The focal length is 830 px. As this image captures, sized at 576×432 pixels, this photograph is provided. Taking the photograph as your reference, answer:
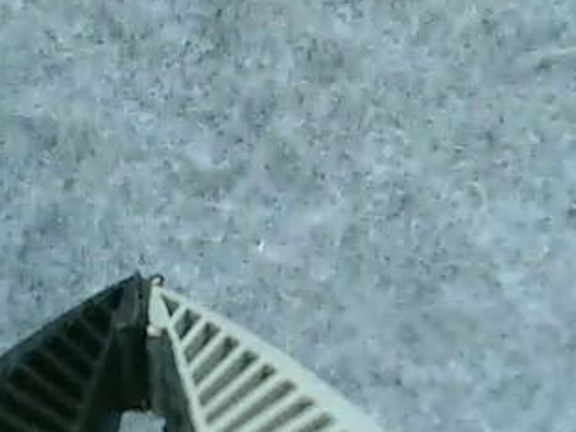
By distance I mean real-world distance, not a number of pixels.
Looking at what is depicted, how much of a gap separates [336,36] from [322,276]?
4.0cm

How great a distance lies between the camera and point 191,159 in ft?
0.446

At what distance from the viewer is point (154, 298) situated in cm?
11.9

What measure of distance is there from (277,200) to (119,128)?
29mm

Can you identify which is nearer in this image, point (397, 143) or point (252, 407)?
point (252, 407)

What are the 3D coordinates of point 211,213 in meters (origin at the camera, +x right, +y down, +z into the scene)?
(-0.012, 0.000, 0.136)

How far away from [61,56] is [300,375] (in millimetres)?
67

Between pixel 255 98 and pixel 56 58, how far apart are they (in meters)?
0.034

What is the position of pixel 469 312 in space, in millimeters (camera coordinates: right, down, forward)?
(29, 15, 140)

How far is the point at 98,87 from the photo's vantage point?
135mm

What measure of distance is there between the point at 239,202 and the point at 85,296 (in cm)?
2.9

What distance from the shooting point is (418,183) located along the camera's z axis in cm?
14.0

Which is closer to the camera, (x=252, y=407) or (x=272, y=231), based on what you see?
(x=252, y=407)

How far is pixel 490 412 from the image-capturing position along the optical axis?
0.457ft

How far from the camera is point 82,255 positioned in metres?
0.133

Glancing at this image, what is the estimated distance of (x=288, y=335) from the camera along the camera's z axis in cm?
13.7

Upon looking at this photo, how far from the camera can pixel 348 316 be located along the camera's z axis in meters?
0.138

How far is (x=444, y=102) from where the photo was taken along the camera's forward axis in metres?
0.141

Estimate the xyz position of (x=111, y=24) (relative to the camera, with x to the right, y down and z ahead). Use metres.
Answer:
(-0.029, -0.032, 0.135)

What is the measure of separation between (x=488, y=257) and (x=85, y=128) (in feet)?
0.226
